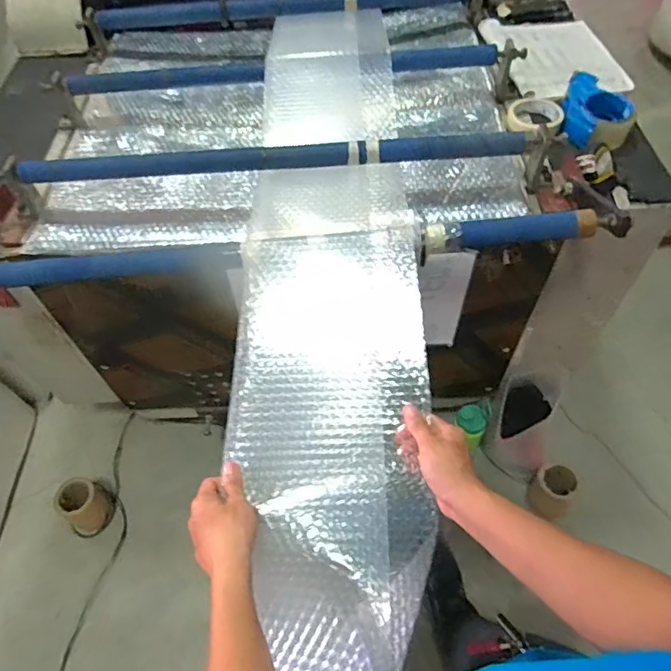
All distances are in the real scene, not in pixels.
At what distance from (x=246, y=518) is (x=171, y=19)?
1243mm

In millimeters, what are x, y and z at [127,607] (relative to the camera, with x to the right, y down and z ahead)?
(-528, 686, 1294)

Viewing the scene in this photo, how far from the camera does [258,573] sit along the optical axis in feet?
1.753

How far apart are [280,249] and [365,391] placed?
0.237 metres

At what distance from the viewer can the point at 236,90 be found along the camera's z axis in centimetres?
111.2

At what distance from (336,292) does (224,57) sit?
33.21 inches

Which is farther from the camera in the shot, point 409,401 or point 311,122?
point 311,122

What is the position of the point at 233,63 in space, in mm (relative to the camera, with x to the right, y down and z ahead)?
(-232, -612, 1170)

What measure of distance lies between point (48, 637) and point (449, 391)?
3.743ft

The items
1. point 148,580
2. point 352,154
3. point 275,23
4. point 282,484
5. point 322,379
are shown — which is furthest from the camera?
point 148,580

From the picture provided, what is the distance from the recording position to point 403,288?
0.651 m

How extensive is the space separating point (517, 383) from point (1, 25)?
1.464m

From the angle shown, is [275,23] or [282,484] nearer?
[282,484]

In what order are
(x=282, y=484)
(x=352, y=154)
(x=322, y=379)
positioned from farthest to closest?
(x=352, y=154)
(x=322, y=379)
(x=282, y=484)

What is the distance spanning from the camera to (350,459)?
54.8 cm

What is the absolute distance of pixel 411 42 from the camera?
1.160m

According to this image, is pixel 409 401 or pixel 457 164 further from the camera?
pixel 457 164

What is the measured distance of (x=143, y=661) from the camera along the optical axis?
4.126ft

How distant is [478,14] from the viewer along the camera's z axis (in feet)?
3.814

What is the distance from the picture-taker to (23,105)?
1025 millimetres

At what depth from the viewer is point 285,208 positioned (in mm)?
860

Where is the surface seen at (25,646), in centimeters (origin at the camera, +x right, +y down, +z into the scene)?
(-72.7, 72.7, 118.8)

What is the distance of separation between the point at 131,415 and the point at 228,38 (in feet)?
3.283
